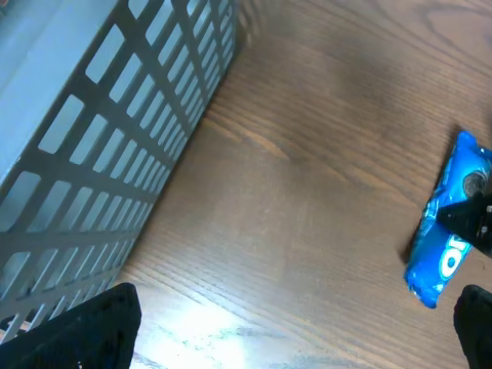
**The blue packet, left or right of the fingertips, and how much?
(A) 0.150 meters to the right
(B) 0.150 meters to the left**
A

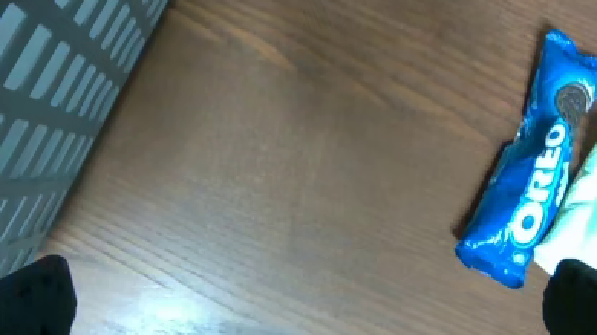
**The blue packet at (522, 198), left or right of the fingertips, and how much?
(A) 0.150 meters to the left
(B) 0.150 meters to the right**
B

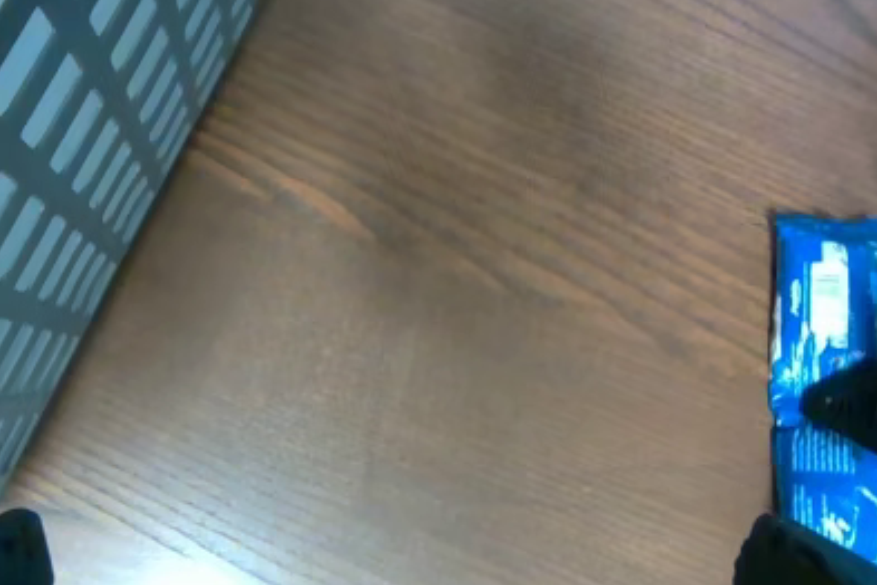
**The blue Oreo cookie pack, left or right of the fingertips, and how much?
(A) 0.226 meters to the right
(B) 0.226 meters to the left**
A

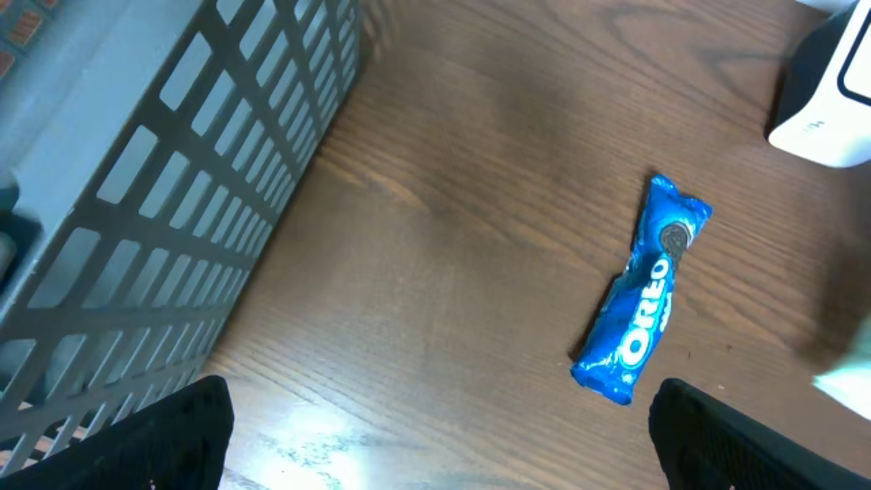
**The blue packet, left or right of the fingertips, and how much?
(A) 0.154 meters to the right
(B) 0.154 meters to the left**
A

